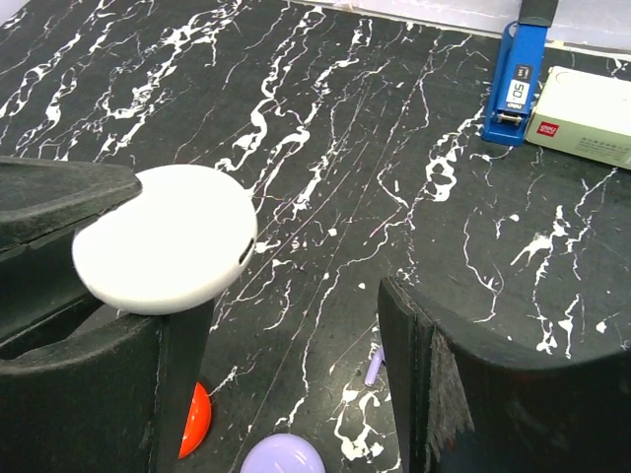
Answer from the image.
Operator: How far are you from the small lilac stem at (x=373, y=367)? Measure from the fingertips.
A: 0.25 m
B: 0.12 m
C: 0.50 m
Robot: B
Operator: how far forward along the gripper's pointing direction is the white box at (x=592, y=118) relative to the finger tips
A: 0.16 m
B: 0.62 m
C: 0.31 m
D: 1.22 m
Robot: A
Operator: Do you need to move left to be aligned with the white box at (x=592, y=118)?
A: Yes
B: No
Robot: B
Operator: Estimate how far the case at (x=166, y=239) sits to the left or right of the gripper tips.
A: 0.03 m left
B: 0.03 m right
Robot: A
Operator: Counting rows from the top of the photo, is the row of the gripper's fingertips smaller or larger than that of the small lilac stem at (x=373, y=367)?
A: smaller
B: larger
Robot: A
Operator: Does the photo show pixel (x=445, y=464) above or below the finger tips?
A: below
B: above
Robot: A
